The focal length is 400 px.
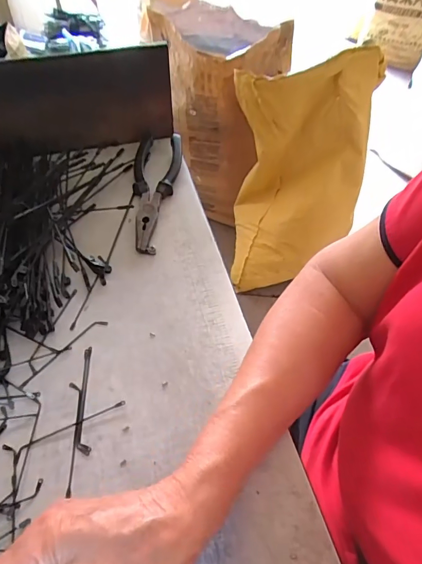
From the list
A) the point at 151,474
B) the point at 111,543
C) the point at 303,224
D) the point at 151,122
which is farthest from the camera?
the point at 303,224

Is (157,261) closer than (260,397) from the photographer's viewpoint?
No

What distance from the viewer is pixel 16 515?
0.27m

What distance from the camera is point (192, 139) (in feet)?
3.77

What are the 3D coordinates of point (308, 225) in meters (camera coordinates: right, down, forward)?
(0.264, -0.153, 1.098)

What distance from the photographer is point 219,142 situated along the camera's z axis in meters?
1.17

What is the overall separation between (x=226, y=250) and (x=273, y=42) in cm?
71.0

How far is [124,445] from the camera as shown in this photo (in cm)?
30.5

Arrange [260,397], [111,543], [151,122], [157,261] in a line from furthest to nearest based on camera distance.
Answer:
[151,122]
[157,261]
[260,397]
[111,543]

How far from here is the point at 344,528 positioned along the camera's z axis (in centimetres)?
33.2

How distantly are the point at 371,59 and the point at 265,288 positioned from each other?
26.47 inches

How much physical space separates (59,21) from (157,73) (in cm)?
138.9

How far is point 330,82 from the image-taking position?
2.891 feet

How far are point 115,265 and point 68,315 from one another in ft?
0.22

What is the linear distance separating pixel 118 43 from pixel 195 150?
1.44 metres

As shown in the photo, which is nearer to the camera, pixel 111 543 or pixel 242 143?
pixel 111 543

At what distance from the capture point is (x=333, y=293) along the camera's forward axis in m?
0.32

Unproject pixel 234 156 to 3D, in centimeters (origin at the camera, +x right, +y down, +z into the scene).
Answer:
(7.2, -37.8, 121.9)

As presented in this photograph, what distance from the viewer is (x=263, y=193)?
117.9cm

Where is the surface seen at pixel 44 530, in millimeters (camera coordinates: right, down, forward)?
(-83, 123, 201)

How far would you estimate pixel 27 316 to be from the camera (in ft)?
1.13

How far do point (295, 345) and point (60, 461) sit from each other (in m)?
0.19

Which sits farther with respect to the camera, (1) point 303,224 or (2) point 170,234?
(1) point 303,224
